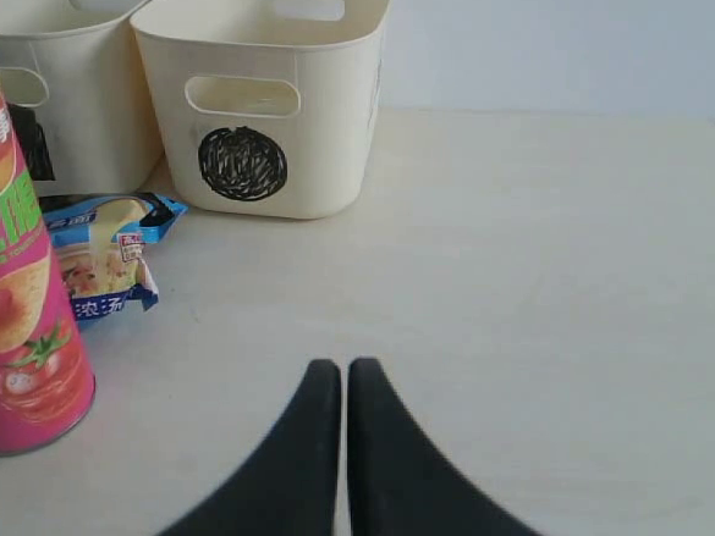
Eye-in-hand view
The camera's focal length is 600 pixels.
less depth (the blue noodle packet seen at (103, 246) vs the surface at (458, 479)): The surface at (458, 479)
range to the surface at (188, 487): 30 cm
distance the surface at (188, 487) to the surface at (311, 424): 23 cm
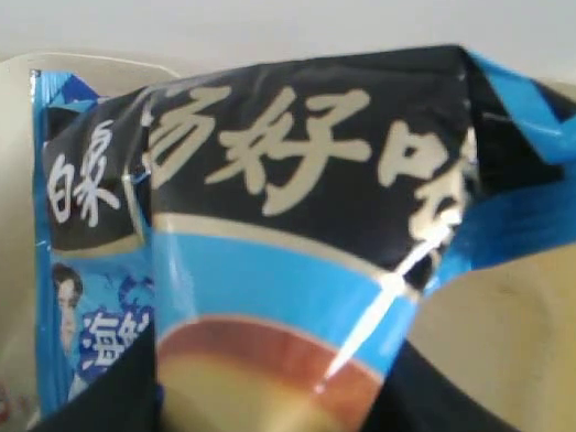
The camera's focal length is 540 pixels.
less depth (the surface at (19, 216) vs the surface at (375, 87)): The surface at (375, 87)
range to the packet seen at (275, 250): 7 cm
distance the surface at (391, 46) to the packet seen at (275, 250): 20 cm
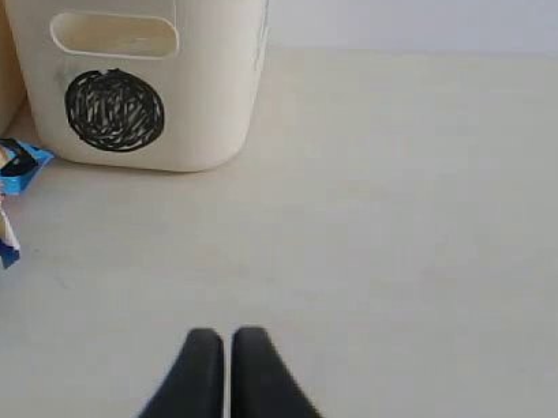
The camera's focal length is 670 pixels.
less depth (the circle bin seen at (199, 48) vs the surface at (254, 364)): The surface at (254, 364)
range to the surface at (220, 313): 37 cm
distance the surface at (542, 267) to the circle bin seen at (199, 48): 25 cm
